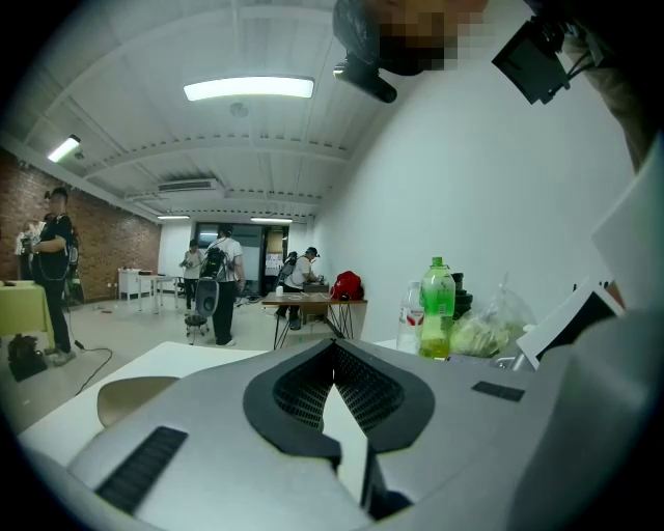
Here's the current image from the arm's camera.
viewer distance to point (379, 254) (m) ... 1.41
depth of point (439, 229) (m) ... 0.79
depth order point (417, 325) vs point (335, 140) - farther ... point (335, 140)
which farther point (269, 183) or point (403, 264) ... point (269, 183)
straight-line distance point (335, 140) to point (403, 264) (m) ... 2.10
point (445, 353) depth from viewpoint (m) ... 0.36
